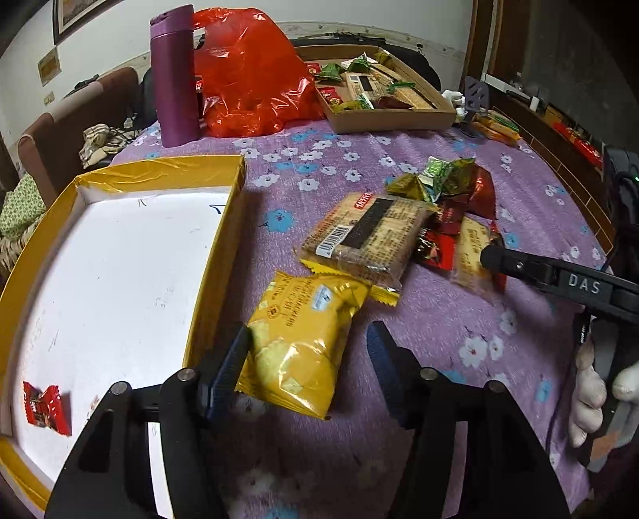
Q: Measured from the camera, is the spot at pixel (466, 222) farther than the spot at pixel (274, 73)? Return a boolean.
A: False
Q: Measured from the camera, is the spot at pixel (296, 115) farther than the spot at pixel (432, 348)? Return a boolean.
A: True
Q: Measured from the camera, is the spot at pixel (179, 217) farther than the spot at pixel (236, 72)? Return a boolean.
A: False
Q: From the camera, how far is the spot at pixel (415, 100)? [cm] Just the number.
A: 30.6
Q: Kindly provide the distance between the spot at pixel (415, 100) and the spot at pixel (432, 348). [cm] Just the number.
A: 36.9
